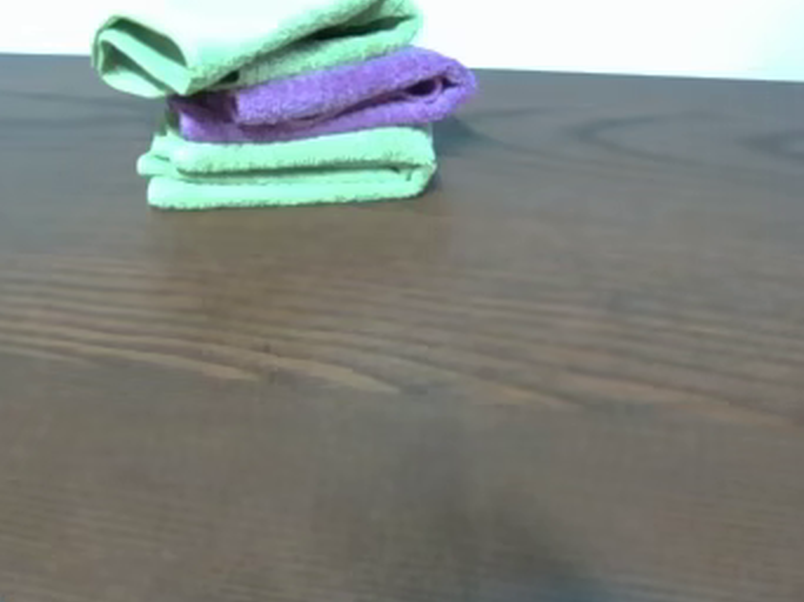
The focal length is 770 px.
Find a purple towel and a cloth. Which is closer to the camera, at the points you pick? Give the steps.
Purple towel: at (403, 90), depth ~ 42.3 cm
Cloth: at (198, 43), depth ~ 35.2 cm
Compare the depths: 35.2 < 42.3
Answer: cloth
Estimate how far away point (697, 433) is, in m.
0.304
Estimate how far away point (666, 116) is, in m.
0.507
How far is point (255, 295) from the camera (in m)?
0.376
